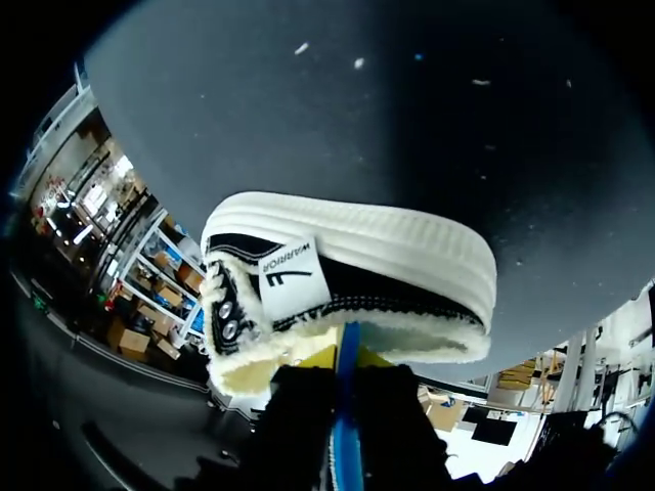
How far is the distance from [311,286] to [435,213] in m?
0.07

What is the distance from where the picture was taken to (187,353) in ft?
9.34

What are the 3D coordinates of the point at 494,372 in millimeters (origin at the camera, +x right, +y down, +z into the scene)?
(265, 192, 265)

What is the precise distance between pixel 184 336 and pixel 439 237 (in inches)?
124.75

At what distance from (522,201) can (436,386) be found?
4.403ft

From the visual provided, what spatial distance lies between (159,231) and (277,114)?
2.59m

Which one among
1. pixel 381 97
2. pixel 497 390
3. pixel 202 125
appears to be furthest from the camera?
pixel 497 390

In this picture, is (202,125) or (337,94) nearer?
(337,94)

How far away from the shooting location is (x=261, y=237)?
4.91 inches

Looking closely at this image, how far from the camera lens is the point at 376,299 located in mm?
87

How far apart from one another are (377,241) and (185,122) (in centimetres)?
16.1

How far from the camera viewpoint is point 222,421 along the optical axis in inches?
107.76

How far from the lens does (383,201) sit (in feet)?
0.33

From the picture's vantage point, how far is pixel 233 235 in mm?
139

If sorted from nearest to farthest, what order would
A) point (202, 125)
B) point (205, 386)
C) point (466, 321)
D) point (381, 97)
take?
point (381, 97), point (466, 321), point (202, 125), point (205, 386)

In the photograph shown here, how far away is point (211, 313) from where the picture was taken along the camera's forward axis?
0.393ft

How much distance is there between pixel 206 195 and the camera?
18.8 centimetres

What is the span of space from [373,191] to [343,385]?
8.7 centimetres

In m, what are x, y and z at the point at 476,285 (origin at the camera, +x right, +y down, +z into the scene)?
(0.061, 0.011, 0.083)

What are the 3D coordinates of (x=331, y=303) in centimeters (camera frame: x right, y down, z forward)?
(-0.5, 1.8, 9.3)

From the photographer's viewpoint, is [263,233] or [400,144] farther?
[263,233]

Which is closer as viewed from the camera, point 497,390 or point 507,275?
point 507,275

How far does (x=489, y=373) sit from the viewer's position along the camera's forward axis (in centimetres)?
28.1
